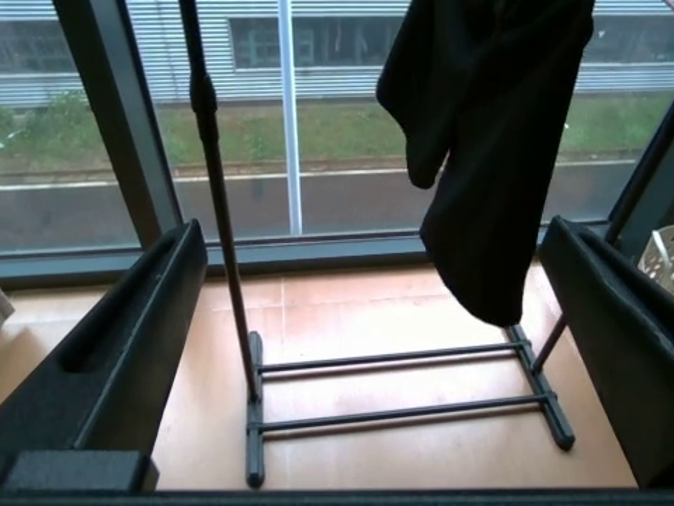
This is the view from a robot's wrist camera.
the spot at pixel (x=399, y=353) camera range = 129.9 cm
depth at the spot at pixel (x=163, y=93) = 115.2 cm
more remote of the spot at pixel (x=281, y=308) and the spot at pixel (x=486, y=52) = the spot at pixel (x=281, y=308)
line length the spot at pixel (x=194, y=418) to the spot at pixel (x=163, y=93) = 82.9 cm
